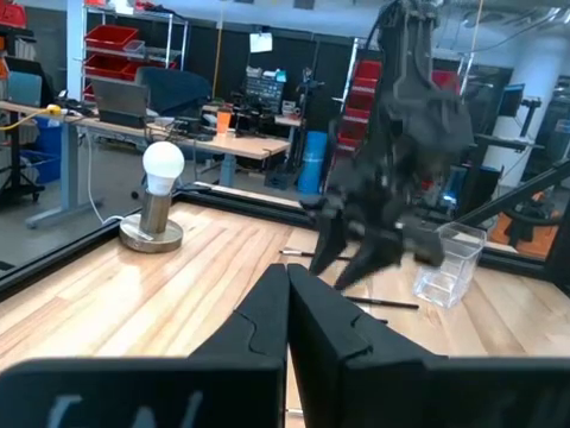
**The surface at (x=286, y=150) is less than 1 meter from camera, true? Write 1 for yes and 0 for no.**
0

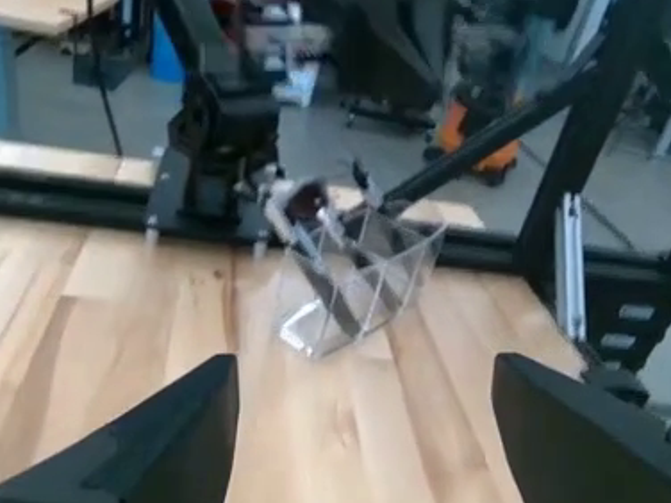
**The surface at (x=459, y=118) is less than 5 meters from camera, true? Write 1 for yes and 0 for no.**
1

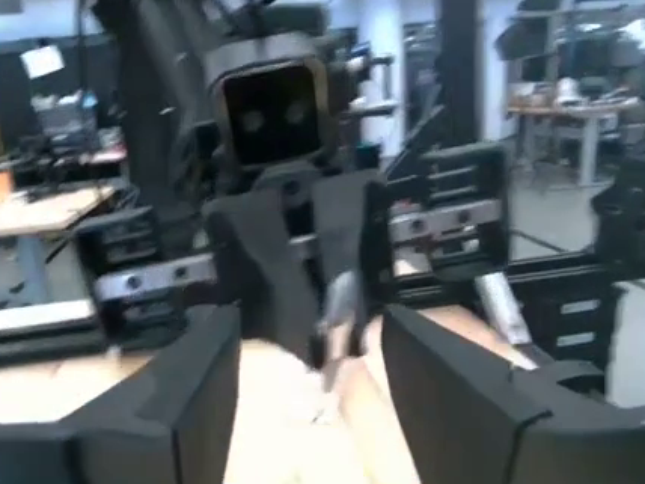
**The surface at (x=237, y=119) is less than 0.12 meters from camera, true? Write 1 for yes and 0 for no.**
0

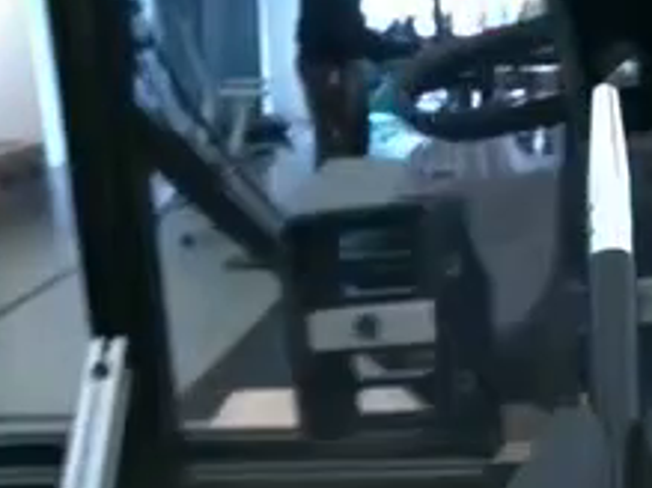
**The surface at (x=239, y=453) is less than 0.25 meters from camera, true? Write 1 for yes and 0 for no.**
0

